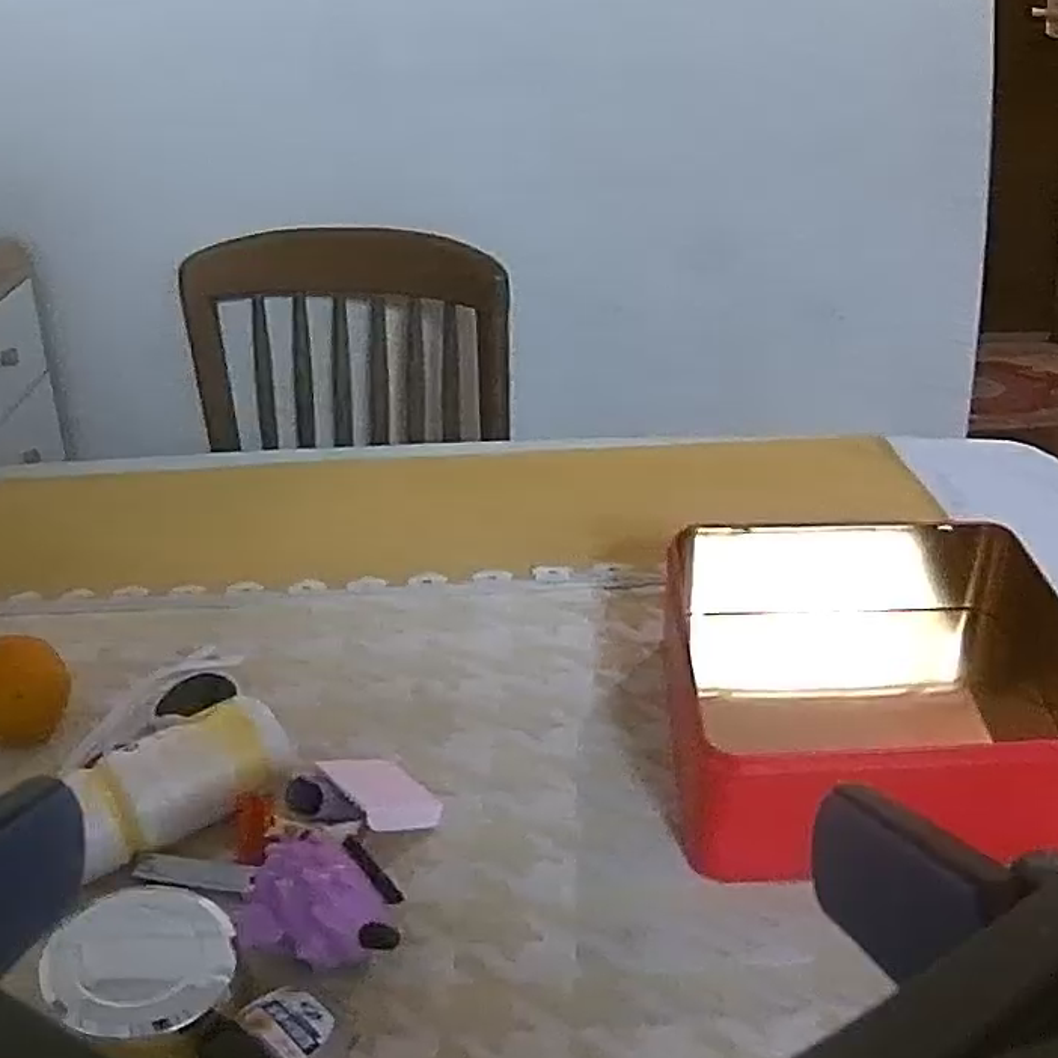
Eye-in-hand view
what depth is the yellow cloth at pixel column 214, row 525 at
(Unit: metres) 0.724 metres.
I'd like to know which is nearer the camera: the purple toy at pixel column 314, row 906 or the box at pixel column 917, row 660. The purple toy.
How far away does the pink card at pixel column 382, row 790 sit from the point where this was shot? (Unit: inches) 18.1 inches.
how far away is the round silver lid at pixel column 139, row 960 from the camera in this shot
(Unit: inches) 14.6 inches.
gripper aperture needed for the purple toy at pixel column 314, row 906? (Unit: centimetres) 5.2 centimetres.
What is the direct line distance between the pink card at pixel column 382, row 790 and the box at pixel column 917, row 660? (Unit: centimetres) 28.8 centimetres.
